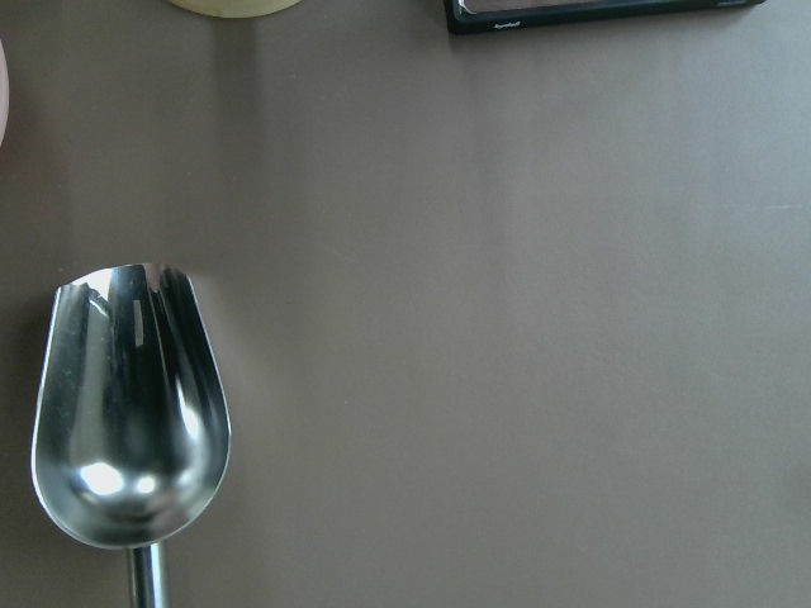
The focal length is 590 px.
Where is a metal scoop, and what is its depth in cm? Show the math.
Position in the image: (133, 430)
Edges: (119, 547), (152, 264)
Span in the image = sqrt((152 - 119)^2 + (547 - 264)^2) = 285 px
Real span: about 14.7 cm
Distance = focal length * real span / span in the image = 590 * 14.7 / 285 = 30.4 cm
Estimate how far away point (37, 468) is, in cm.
29.2
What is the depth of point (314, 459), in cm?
34.2
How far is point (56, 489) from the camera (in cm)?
29.2
